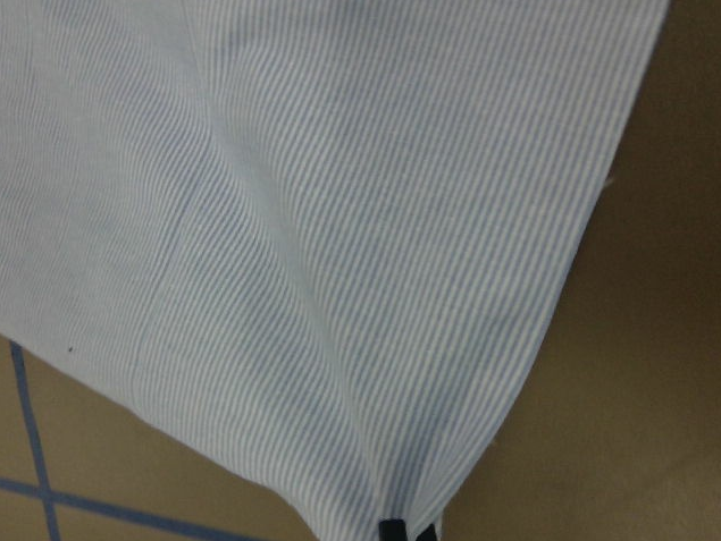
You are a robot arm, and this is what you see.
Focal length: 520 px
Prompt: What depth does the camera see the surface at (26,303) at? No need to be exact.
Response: Depth: 11 inches.

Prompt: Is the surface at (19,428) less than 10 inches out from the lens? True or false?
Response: False.

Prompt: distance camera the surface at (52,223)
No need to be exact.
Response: That's 10 inches.

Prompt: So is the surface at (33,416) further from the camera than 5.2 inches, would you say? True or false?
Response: True.

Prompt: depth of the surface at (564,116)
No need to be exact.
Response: The camera is 7 inches from the surface at (564,116).

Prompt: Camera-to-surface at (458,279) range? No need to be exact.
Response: Its depth is about 7 inches.

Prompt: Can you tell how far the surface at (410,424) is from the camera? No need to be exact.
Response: The surface at (410,424) sits about 7 inches away.

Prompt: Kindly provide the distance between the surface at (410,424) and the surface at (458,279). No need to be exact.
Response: Approximately 2 inches.

